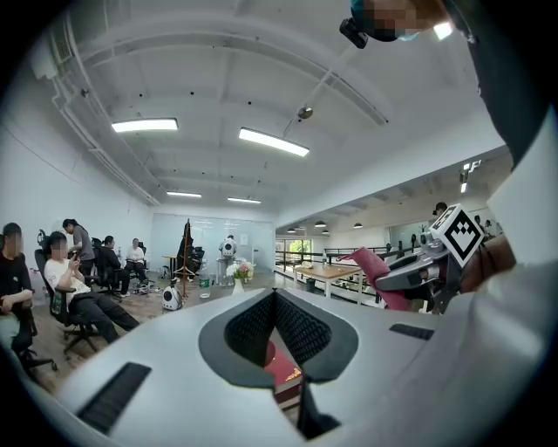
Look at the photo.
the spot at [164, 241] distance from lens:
383 centimetres
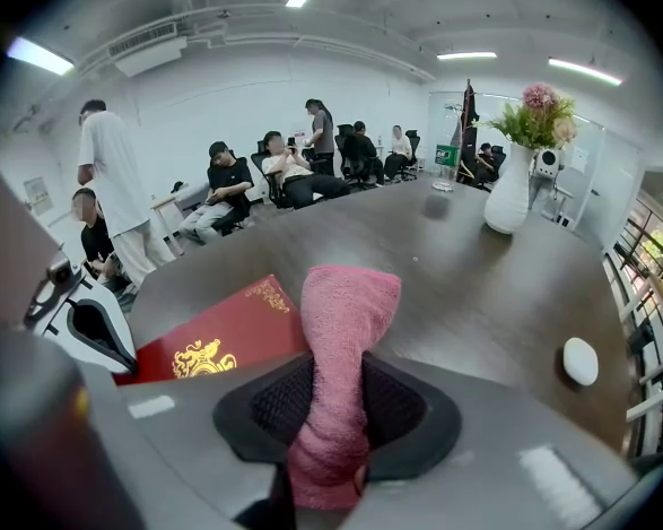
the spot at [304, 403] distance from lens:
8 centimetres
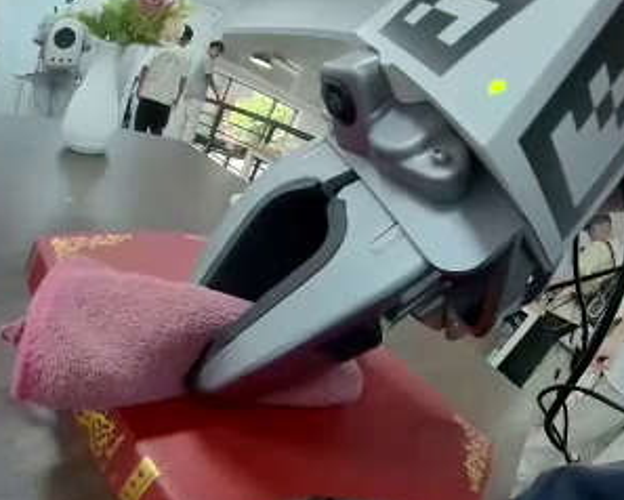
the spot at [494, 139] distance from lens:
8 centimetres
